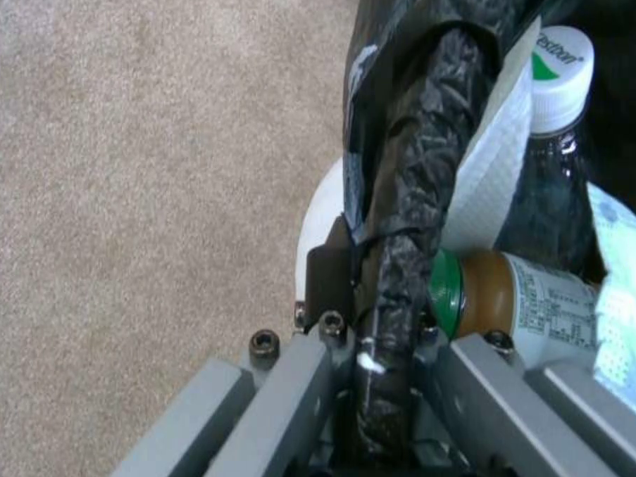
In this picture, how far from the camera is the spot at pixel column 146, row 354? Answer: About 37.8 centimetres
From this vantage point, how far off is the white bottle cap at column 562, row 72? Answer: About 12.8 centimetres
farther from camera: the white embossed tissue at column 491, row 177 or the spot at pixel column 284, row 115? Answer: The spot at pixel column 284, row 115
